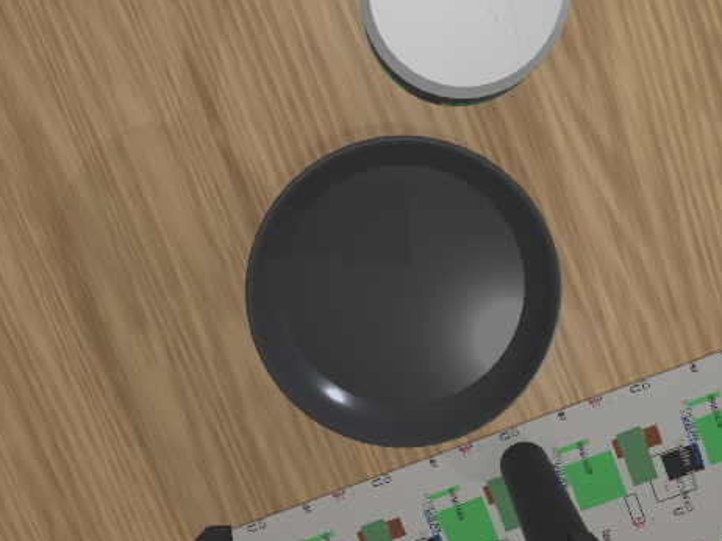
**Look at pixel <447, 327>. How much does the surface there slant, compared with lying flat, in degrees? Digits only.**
0

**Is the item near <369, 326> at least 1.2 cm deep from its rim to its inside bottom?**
yes

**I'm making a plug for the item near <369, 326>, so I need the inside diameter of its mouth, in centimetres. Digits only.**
13.5

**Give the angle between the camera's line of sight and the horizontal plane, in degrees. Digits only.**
82

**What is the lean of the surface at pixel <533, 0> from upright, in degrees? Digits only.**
90

